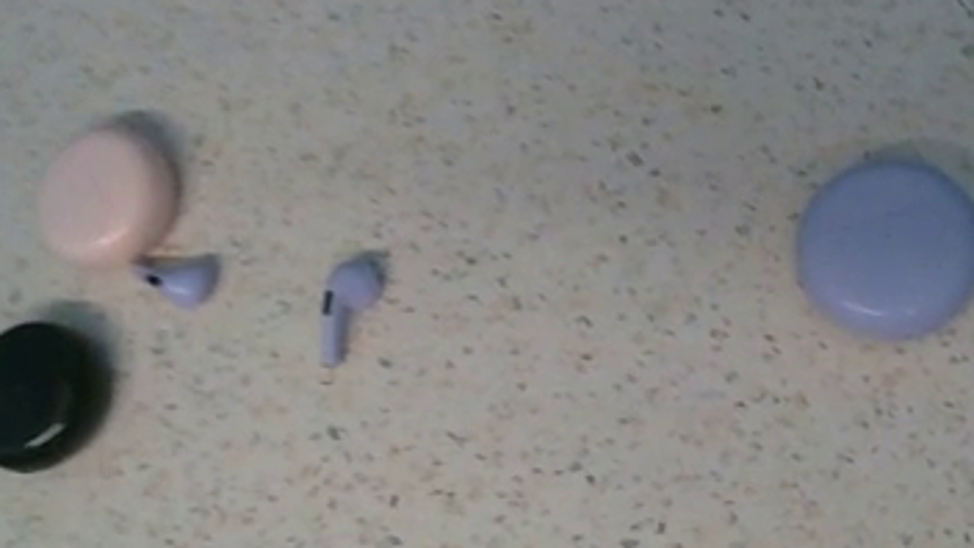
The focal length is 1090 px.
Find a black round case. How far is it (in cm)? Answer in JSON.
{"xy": [37, 394], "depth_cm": 34.1}
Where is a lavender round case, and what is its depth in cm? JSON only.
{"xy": [892, 244], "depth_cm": 28.1}
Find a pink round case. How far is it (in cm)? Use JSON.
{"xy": [106, 195], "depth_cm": 35.8}
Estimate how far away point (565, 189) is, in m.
0.332
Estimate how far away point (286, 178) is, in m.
0.359
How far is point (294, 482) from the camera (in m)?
0.330
